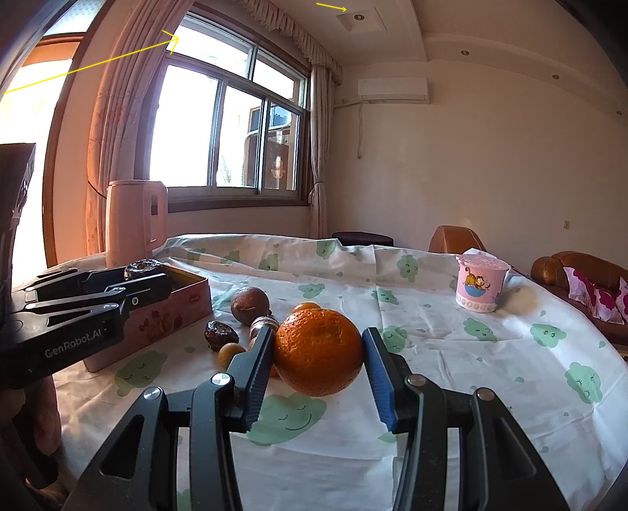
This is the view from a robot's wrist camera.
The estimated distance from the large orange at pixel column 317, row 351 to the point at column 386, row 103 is 2.90m.
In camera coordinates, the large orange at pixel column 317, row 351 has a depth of 0.10m.
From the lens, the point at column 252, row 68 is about 1.42m away.
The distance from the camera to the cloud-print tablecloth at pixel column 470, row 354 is 0.23m.
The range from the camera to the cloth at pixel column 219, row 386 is 0.07m.
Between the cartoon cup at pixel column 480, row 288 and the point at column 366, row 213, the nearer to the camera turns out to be the cartoon cup at pixel column 480, row 288.
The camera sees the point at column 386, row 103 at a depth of 2.14m.
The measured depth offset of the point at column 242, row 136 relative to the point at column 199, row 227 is 0.25m.
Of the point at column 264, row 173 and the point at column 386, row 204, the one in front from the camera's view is the point at column 264, row 173.
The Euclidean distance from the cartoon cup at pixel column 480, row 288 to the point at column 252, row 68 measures 2.17m.
